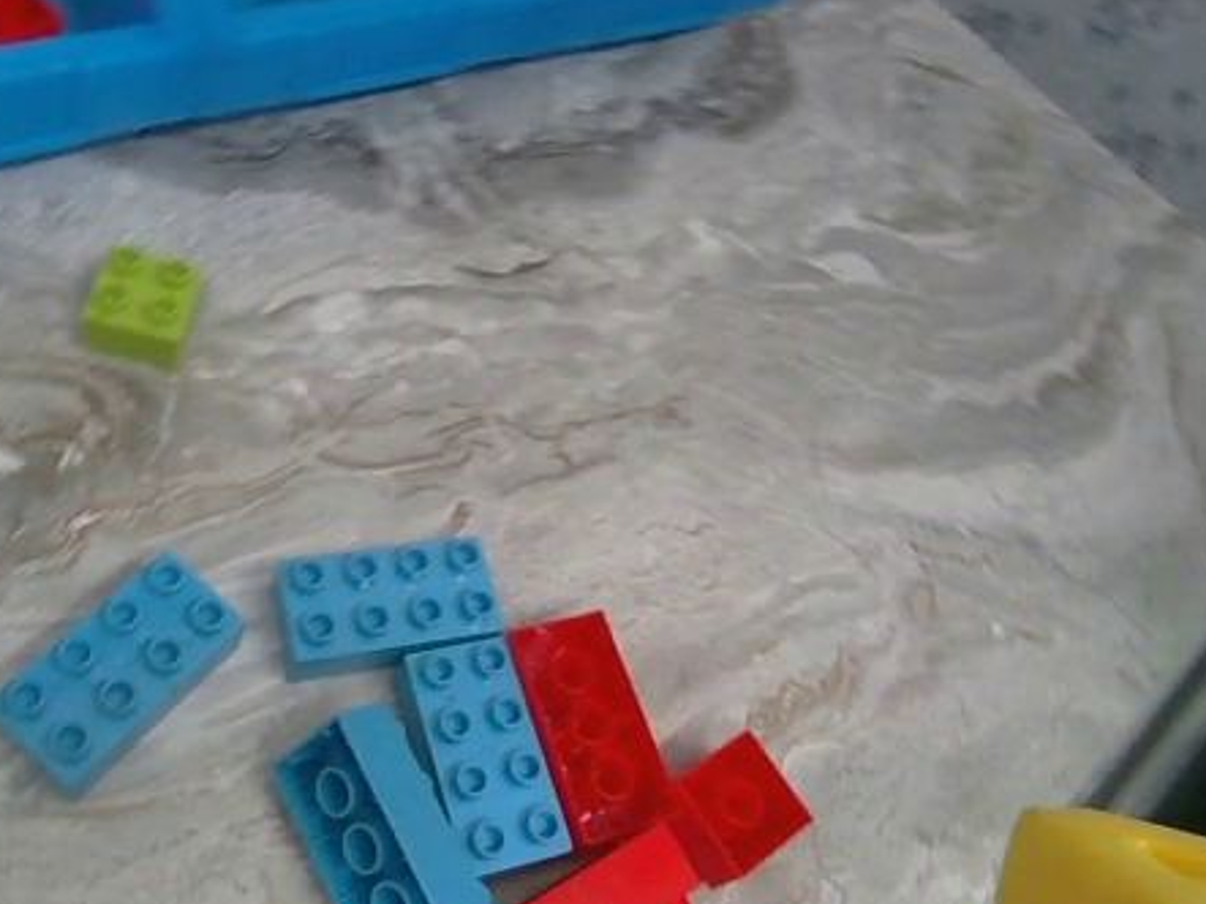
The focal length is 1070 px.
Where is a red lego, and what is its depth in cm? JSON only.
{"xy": [611, 777], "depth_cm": 30.3}
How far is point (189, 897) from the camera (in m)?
0.277
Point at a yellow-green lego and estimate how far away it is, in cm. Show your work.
Pixel: (140, 314)
Opposite edges: (92, 292), (192, 320)
Span in the image = sqrt((192 - 92)**2 + (320 - 292)**2) = 104 px
Actual span ~ 3.2 cm
Distance from the camera = focal length * actual span / span in the image = 1070 * 3.2 / 104 = 32.9 cm
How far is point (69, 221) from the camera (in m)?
0.377
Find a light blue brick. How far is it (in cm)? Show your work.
Pixel: (85, 703)
Opposite edges: (28, 754), (205, 585)
Span in the image = sqrt((205 - 28)**2 + (754 - 585)**2) = 245 px
Actual span ~ 6.3 cm
Distance from the camera = focal length * actual span / span in the image = 1070 * 6.3 / 245 = 27.5 cm
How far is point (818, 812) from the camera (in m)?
0.335
